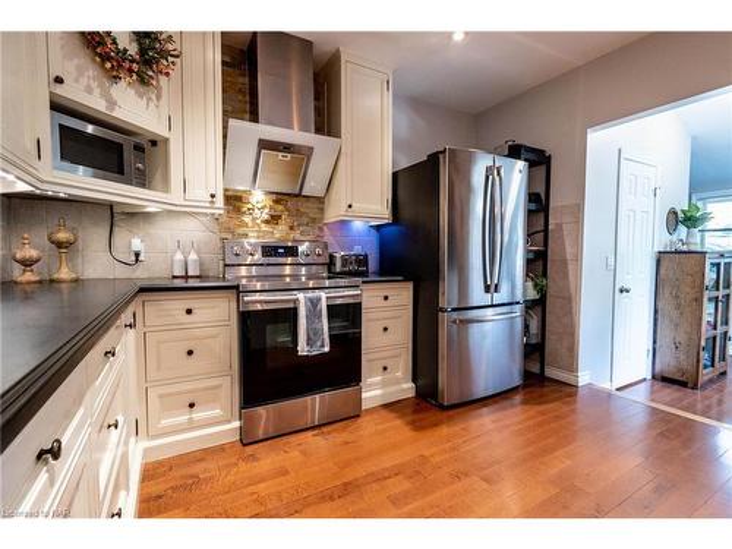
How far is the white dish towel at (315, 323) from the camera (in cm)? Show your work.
Endpoints: (313, 292), (313, 355)
Actual size ~ 38.7 cm
Apparent size = 355 - 292 = 63 px
Focal length ~ 340 px
Depth = focal length * actual size / apparent size = 340 * 38.7 / 63 = 208.9 cm
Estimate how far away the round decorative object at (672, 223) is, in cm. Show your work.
Endpoints: (672, 207), (672, 235)
Actual size ~ 29.9 cm
Apparent size = 235 - 207 = 28 px
Depth = focal length * actual size / apparent size = 340 * 29.9 / 28 = 363.1 cm
